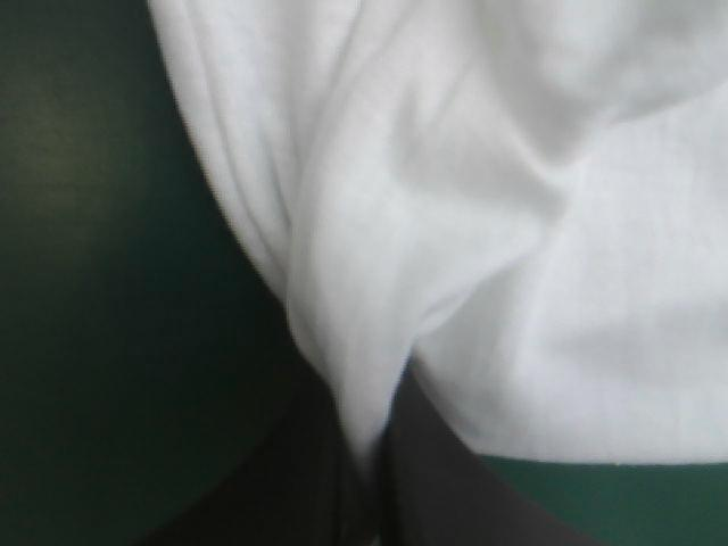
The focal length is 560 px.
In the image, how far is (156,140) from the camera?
94 mm

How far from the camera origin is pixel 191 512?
0.065 m

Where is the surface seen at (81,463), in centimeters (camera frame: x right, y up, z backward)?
(-5.7, -4.5, -11.7)

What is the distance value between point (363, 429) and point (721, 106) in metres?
0.085

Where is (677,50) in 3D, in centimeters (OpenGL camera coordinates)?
(5.3, 3.2, -9.4)

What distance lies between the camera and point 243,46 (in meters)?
0.089

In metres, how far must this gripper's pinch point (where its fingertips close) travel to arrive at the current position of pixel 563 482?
0.050

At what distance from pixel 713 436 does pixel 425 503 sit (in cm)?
9.0

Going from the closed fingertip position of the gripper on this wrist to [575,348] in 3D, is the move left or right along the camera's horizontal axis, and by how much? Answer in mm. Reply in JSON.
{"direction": "right", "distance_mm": 41}

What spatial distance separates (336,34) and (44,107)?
1.89 inches

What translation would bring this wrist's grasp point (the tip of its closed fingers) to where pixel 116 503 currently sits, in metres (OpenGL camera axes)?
(-0.054, -0.024, -0.002)

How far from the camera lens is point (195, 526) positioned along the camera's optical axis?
6.1 cm

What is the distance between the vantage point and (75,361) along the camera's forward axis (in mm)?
108

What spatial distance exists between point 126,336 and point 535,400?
8.0 cm

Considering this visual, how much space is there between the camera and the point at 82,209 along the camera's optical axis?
0.097 m

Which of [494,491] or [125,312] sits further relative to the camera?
[125,312]

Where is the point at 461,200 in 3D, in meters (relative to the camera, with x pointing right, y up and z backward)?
(0.018, 0.008, -0.099)

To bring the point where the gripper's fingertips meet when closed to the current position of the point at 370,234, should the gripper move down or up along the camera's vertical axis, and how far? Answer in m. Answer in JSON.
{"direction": "up", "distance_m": 0.033}

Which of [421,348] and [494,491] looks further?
[421,348]

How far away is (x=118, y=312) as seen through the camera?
0.105 m

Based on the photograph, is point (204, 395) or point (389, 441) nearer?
point (389, 441)

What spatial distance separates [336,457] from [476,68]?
0.066m

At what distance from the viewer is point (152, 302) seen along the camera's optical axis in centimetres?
10.5

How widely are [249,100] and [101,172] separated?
0.092 feet

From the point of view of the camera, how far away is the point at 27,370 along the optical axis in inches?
4.26
